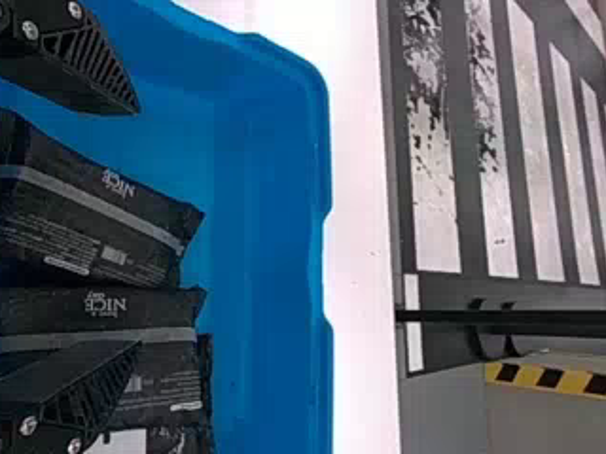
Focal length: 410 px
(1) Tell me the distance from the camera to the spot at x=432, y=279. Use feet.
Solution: ~6.4 ft
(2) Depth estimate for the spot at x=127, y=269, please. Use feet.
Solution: ~0.8 ft
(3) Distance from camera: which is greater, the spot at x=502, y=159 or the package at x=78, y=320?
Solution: the spot at x=502, y=159
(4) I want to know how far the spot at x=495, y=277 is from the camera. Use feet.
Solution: ~7.9 ft
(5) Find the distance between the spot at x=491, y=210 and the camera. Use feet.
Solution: ~8.2 ft
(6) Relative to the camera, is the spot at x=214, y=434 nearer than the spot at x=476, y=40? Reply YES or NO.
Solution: YES
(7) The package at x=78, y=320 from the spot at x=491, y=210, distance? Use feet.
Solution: ~8.6 ft
